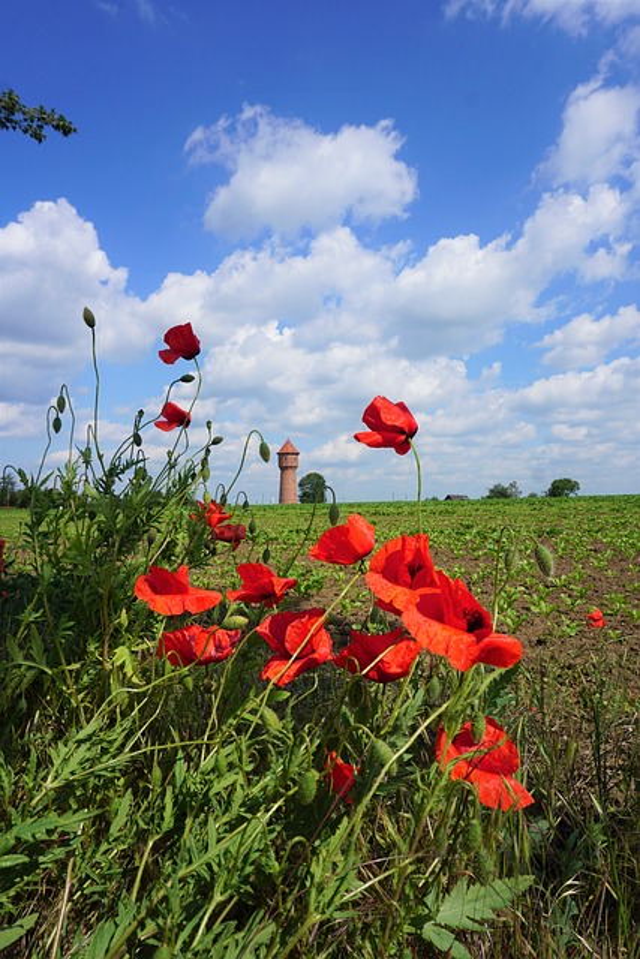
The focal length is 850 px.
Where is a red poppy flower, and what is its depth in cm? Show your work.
Pixel: (459, 627)
Edge pixels: (414, 598), (514, 664)
Apparent span = √((514 − 414)² + (664 − 598)²) = 120 px
True span ≈ 7.7 cm
Depth = focal length × true span ÷ apparent span = 850 × 7.7 ÷ 120 = 54.5 cm
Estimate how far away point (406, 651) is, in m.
0.59
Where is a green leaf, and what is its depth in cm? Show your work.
Pixel: (480, 902)
Edge pixels: (436, 920), (532, 880)
Apparent span = √((532 − 436)² + (920 − 880)²) = 104 px
True span ≈ 7.3 cm
Depth = focal length × true span ÷ apparent span = 850 × 7.3 ÷ 104 = 59.7 cm
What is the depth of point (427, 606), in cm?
55.9
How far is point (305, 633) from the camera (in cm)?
60.9
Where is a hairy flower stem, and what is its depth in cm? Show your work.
Pixel: (420, 486)
Edge pixels: (411, 439), (420, 532)
Apparent span = √((420 − 411)² + (532 − 439)²) = 93 px
True span ≈ 6.8 cm
Depth = focal length × true span ÷ apparent span = 850 × 6.8 ÷ 93 = 62.2 cm
